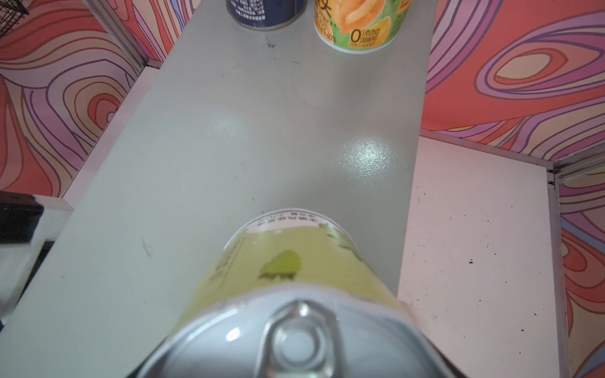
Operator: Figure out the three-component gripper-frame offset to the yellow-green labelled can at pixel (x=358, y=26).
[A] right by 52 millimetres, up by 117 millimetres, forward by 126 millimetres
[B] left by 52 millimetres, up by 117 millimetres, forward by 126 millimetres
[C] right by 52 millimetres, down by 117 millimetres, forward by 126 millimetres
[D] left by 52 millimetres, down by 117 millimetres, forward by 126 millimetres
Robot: A
